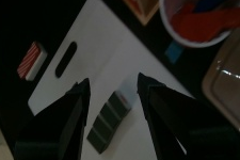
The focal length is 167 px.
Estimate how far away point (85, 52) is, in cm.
36.8
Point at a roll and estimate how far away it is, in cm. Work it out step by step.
Location: (110, 123)
Endpoints: (97, 115), (117, 127)
Apparent size = sqrt((117 - 97)^2 + (127 - 115)^2) = 23 px
True size: about 4.1 cm
Distance from the camera = focal length * true size / apparent size = 167 * 4.1 / 23 = 29.8 cm
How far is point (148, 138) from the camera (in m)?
0.311
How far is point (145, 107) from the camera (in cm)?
12.9
